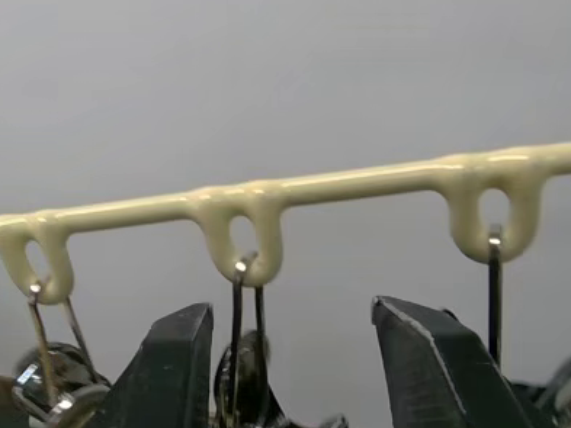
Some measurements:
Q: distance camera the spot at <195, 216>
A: 5.5 inches
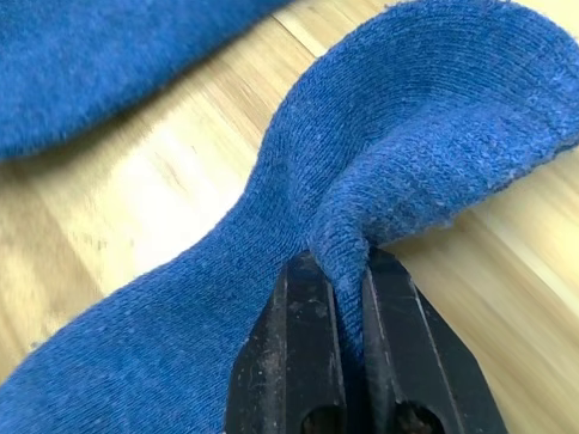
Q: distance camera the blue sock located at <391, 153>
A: 3.6 inches
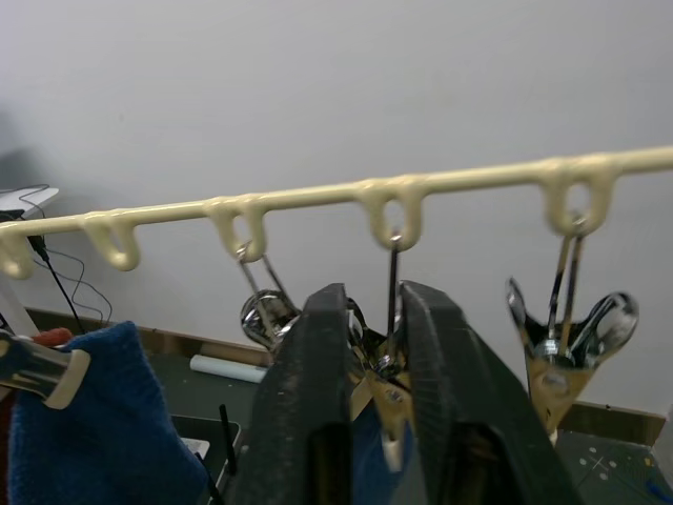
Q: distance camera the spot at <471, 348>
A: 2.8 inches
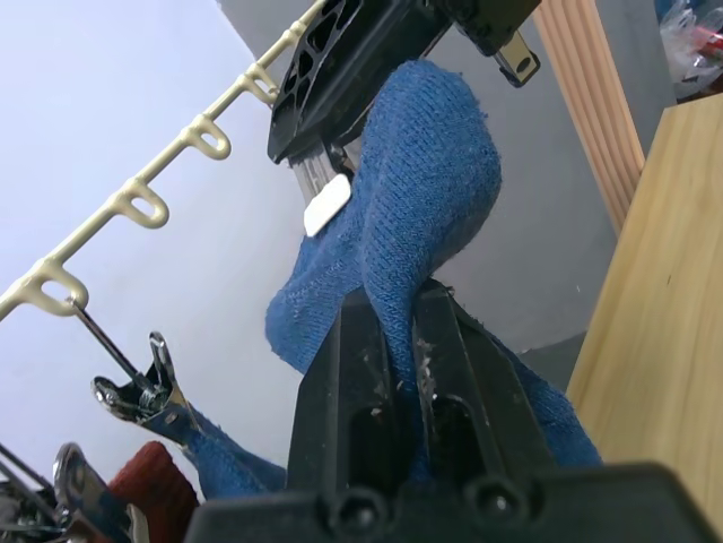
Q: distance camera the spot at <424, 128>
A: 3.4 inches
